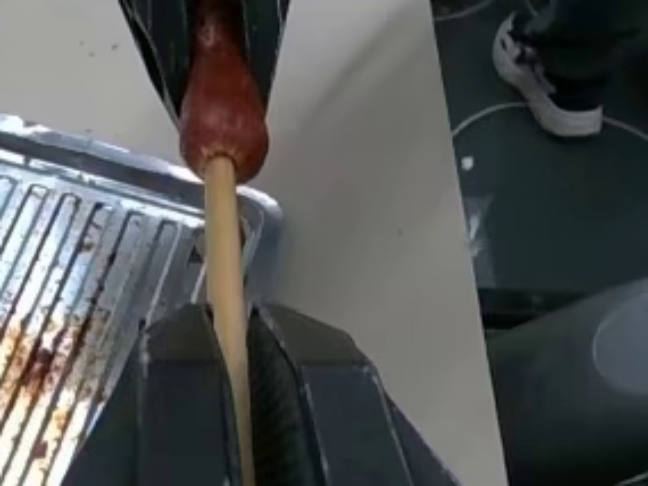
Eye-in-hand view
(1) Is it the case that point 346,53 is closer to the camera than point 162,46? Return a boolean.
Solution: false
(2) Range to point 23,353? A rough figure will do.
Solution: Point 23,353 sits about 283 mm away.
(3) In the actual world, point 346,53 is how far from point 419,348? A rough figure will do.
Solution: approx 149 mm
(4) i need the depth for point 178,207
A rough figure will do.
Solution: 326 mm or so.
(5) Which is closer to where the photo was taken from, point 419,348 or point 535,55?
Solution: Closer: point 419,348
